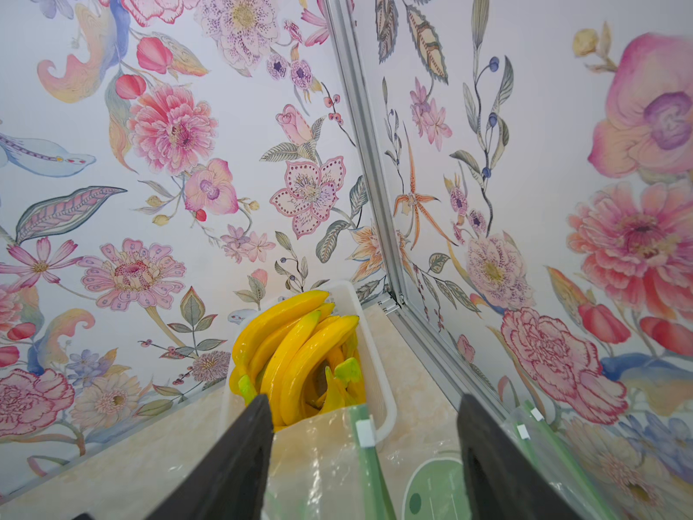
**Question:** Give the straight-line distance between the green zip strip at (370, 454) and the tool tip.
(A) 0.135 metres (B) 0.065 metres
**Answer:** A

